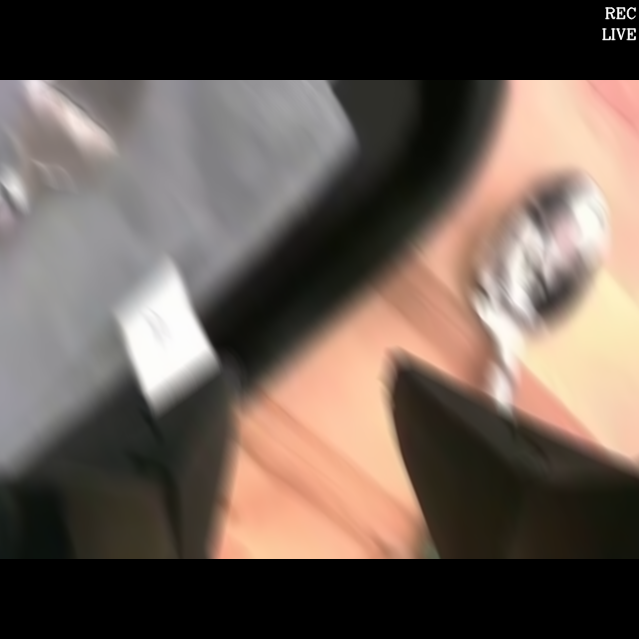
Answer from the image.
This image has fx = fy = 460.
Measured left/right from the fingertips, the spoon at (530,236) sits 0.075 meters right.
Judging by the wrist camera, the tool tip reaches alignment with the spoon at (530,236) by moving up.
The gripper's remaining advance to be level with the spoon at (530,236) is 0.057 meters.
